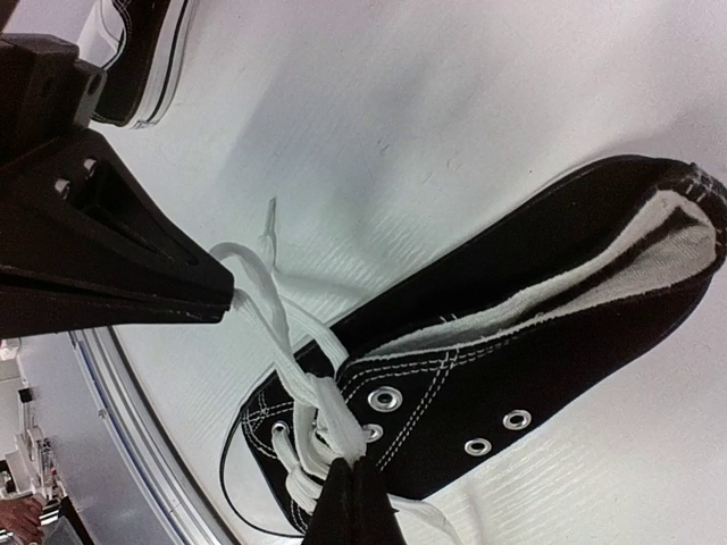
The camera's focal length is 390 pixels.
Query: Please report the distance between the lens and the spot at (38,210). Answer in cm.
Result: ~6.9cm.
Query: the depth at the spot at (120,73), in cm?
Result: ~21.2cm.
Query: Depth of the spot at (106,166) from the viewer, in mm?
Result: ~111mm.
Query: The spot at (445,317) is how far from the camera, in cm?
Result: ~10.5cm.
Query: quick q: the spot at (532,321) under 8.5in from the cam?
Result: Yes.
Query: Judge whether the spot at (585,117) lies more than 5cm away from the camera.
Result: Yes.
